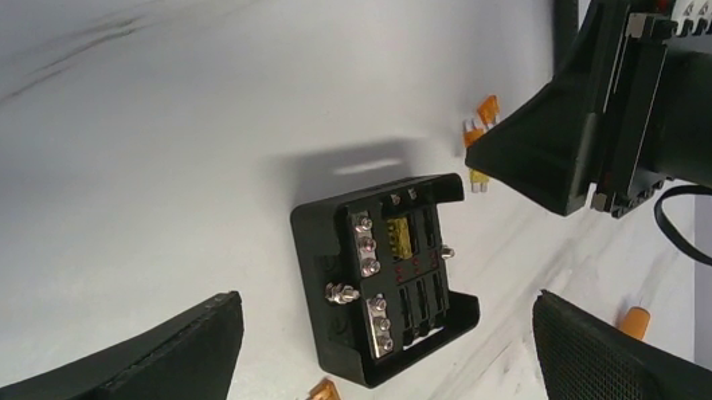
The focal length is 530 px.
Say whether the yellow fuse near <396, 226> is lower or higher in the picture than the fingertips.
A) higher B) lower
A
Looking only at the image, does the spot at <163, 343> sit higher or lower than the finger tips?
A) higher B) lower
B
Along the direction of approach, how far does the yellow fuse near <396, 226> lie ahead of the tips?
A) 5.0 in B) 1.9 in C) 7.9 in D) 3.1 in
D
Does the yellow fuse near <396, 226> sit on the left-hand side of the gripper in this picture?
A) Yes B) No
B
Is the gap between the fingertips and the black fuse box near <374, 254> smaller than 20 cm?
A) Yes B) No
A
